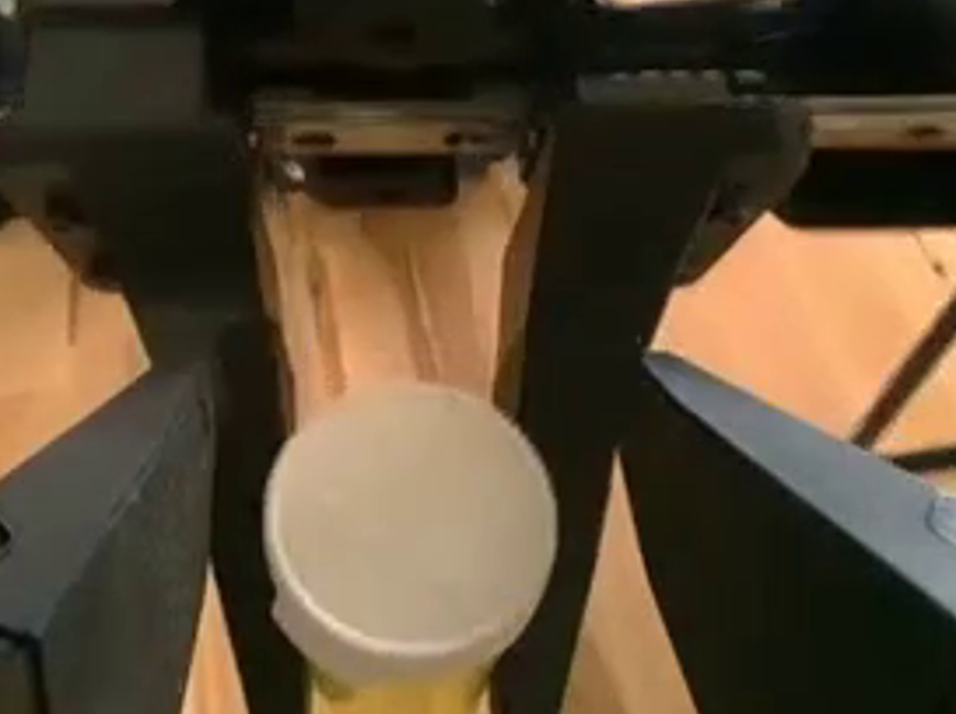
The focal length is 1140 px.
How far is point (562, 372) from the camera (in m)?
0.131
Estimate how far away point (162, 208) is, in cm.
12.9
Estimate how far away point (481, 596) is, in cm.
10.1
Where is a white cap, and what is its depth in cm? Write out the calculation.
Position in the image: (411, 495)
Edges: (395, 385), (427, 677)
Size in the image = sqrt((427 - 395)^2 + (677 - 385)^2) = 294 px
Real size ≈ 2.6 cm
Depth = focal length * real size / size in the image = 1140 * 2.6 / 294 = 10.1 cm
